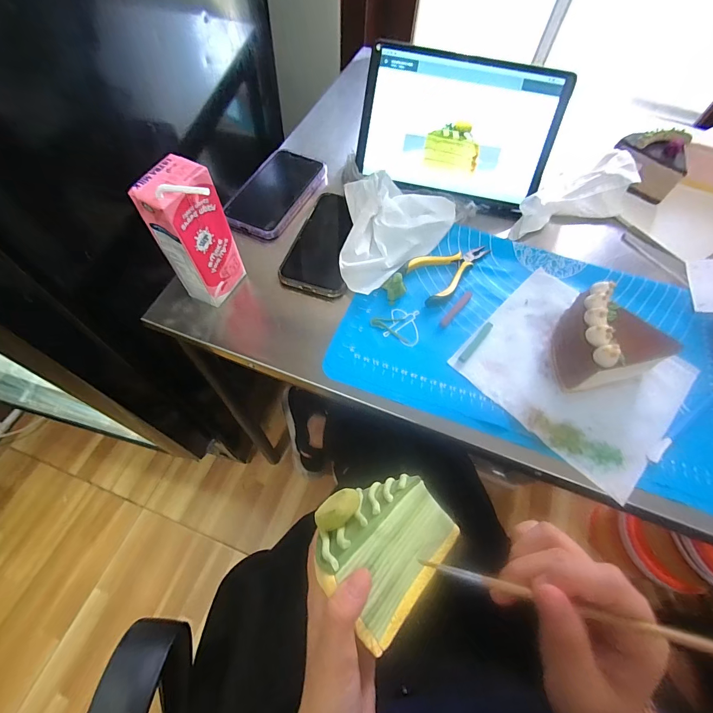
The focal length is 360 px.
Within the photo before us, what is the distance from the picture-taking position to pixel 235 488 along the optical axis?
3.221ft

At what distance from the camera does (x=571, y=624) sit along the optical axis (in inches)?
6.60

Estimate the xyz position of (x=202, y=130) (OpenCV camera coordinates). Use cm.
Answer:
(-23.4, -34.3, 54.6)

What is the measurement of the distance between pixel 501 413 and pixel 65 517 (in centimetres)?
113.2

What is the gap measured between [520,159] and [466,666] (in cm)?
53.6

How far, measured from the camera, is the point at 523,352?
37.8cm

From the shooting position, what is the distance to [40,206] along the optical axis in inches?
17.53

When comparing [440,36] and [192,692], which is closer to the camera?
[192,692]

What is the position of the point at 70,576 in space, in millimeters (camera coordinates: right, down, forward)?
(-693, 533, 871)

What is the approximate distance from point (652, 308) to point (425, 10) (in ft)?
7.019

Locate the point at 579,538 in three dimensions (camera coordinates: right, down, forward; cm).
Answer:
(61.3, 50.1, 98.9)

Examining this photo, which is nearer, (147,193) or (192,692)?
(147,193)

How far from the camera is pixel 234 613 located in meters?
0.496

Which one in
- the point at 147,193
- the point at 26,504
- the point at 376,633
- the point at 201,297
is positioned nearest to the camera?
the point at 376,633

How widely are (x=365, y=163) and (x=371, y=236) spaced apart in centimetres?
14.0

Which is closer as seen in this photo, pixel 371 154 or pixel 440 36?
pixel 371 154

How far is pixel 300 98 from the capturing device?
775mm

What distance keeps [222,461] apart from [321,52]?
0.987 meters

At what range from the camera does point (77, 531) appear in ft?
3.029

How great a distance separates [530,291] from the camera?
418mm

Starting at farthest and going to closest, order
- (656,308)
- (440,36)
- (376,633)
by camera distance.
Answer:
1. (440,36)
2. (656,308)
3. (376,633)

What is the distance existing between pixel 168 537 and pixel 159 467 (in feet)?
0.593

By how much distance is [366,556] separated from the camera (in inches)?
8.51
